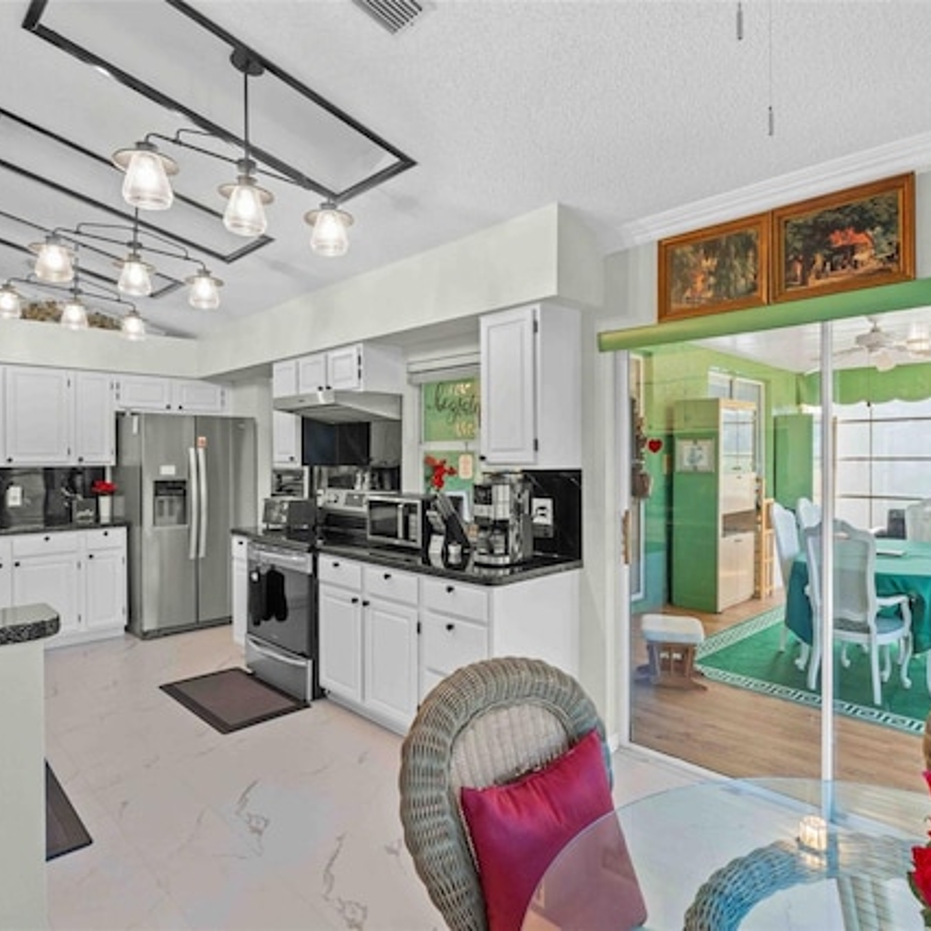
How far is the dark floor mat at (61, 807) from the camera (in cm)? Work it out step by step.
Opposite edges: (47, 762), (48, 861)
Actual size ~ 40.1 cm
Size in pixels = sqrt((48 - 47)**2 + (861 - 762)**2) = 99 px
Focal length ~ 650 px
Distance = focal length * actual size / size in pixels = 650 * 40.1 / 99 = 263.3 cm
